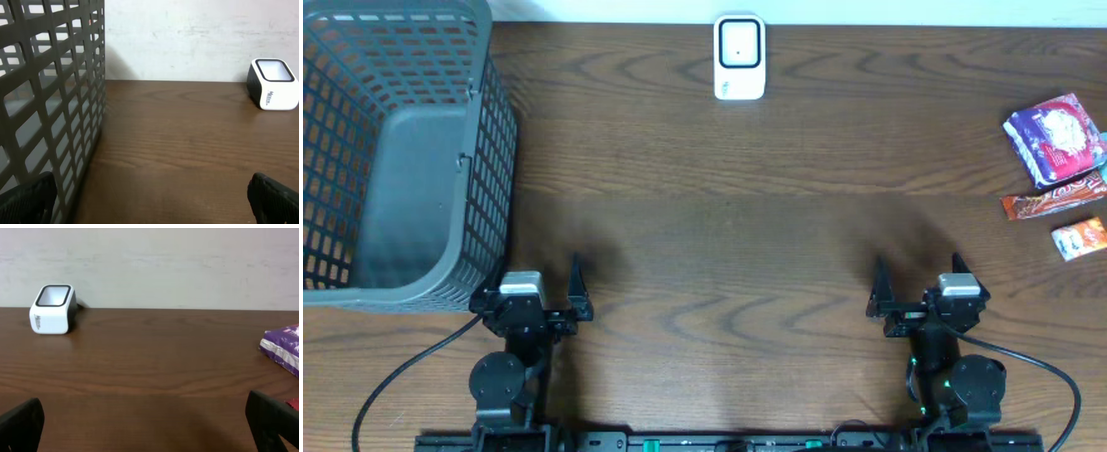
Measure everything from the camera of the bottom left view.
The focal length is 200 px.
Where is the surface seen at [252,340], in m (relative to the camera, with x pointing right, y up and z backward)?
(0.237, -0.001, -0.477)

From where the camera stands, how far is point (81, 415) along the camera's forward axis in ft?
0.924

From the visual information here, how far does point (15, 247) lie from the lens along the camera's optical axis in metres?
0.516

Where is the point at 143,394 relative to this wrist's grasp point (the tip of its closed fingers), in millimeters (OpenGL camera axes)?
(-5, -52, -226)

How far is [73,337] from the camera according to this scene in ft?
1.514

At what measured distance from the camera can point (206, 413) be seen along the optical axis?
0.970 feet

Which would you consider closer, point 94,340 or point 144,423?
point 144,423

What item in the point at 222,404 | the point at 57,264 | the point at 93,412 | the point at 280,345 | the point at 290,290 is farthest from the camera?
the point at 290,290

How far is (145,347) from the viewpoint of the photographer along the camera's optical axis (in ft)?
1.426

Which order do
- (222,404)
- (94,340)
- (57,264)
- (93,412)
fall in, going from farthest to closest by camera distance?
(57,264), (94,340), (222,404), (93,412)

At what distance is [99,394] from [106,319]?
0.274m

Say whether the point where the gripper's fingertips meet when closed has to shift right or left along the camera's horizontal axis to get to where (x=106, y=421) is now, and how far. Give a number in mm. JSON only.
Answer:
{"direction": "left", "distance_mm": 54}

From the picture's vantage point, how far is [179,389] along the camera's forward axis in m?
0.332

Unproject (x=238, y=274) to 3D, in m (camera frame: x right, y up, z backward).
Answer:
(0.244, 0.181, -0.567)

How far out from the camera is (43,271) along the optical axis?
1.806ft

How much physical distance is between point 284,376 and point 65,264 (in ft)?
1.882

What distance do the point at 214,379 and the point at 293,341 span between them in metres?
0.164

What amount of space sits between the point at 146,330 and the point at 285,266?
16.53 inches

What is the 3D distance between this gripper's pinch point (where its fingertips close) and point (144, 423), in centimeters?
19.8

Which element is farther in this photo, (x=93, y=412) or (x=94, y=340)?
(x=94, y=340)

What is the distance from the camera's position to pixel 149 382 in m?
0.343

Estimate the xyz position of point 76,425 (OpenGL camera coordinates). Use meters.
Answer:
(-0.099, -0.116, -0.267)

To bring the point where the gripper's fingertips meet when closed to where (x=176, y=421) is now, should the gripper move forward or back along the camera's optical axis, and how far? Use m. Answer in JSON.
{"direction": "forward", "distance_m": 0.187}

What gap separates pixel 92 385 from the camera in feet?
1.095

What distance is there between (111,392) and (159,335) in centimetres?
20.0

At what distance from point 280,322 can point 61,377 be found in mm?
562
